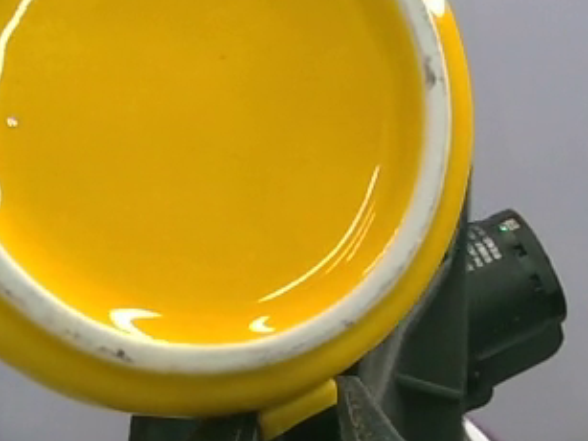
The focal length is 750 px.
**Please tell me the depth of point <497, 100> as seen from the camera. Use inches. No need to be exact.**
Estimated at 25 inches.

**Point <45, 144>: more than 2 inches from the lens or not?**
yes

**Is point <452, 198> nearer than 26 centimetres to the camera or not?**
yes

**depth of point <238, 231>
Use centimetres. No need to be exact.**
Maybe 10 centimetres.

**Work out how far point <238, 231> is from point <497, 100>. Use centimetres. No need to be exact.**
approx 58 centimetres

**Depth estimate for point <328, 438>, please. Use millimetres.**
Looks like 115 millimetres.

